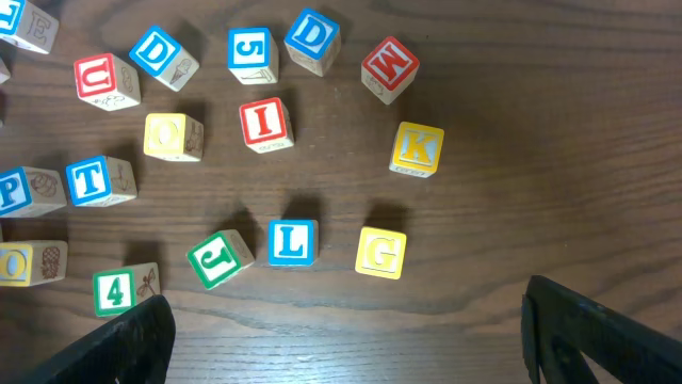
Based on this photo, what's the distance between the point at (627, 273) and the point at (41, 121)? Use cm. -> 47.1 cm
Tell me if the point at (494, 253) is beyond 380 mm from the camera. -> no
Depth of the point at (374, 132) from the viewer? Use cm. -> I'd estimate 26.6 cm.
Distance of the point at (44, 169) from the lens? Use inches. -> Its depth is about 11.1 in.
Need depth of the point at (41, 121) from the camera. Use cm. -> 28.5 cm, roughly.
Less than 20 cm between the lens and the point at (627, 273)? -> no
